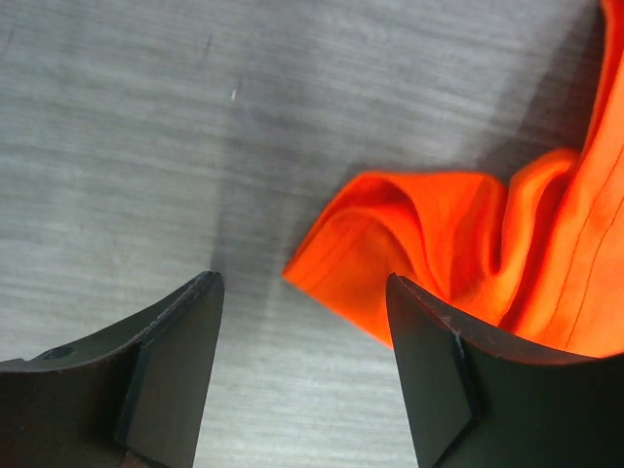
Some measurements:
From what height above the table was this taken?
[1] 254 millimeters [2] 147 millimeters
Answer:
2
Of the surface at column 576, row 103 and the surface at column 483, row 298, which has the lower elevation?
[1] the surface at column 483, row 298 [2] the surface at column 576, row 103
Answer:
2
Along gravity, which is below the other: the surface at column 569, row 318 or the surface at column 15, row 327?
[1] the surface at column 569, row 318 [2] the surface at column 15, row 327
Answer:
2
